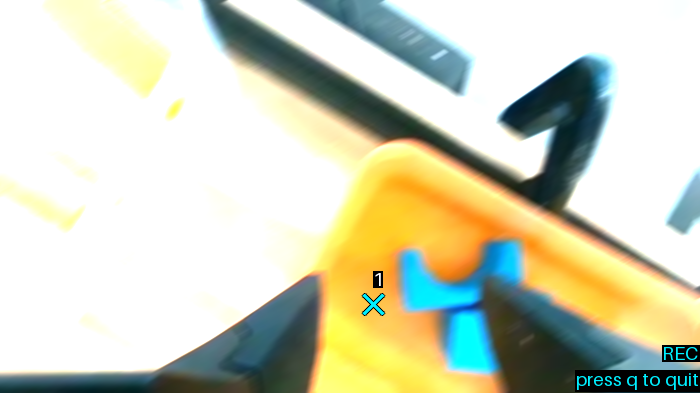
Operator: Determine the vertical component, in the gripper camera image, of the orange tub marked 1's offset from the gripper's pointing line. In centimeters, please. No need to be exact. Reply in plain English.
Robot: Looking through the wrist camera, the vertical separation between the gripper's forward line and the orange tub marked 1 is 7cm down.
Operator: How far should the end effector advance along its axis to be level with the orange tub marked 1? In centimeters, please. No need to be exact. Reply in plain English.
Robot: The remaining forward travel before the fingers are even with the orange tub marked 1 is 11cm.
